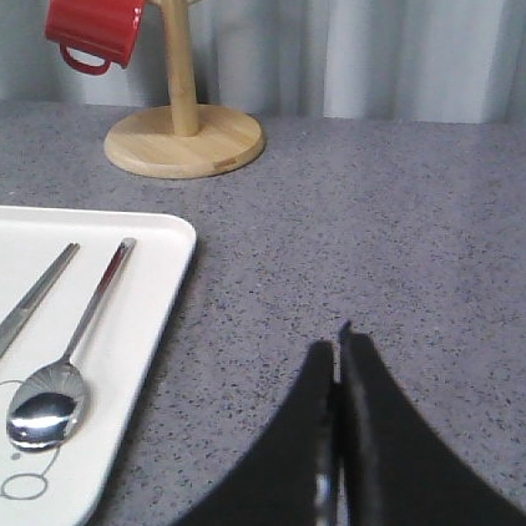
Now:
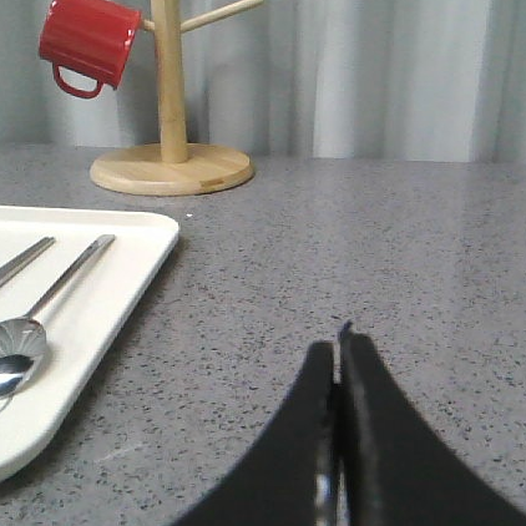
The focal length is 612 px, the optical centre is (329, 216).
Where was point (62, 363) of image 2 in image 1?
[101, 405]
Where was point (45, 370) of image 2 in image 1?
[87, 413]
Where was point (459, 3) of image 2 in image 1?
out of view
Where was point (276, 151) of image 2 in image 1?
[286, 110]
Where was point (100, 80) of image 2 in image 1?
[108, 59]
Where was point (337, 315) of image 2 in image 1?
hidden
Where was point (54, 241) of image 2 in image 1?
[79, 247]
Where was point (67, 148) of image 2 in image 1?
[79, 108]
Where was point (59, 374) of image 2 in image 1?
[99, 418]
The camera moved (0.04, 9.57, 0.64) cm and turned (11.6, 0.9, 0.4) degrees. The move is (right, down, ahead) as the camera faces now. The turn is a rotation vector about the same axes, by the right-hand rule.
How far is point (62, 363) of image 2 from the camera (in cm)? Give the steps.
In image 1: (101, 405)
Lens distortion: small
With the camera's turn undone = (101, 405) rotated by (-11.6, -0.9, -0.4) degrees = (71, 556)
Parallax in y = 556 - 363 = 193 px
Pixels from centre = 556 - 216 = 340 px
Depth = (focal length · move down - pixels from centre · move ahead) / parallax = (612 · 9.57 - 340 · 0.64) / 193 = (5856.84 - 217.6) / 193 = 5639.24 / 193 = 29.2 cm
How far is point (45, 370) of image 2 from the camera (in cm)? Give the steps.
In image 1: (87, 413)
Lens distortion: small
With the camera's turn undone = (87, 413) rotated by (-11.6, -0.9, -0.4) degrees = (54, 565)
Parallax in y = 565 - 370 = 195 px
Pixels from centre = 565 - 216 = 349 px
Depth = (focal length · move down - pixels from centre · move ahead) / parallax = (612 · 9.57 - 349 · 0.64) / 195 = (5856.84 - 223.36) / 195 = 5633.48 / 195 = 28.9 cm
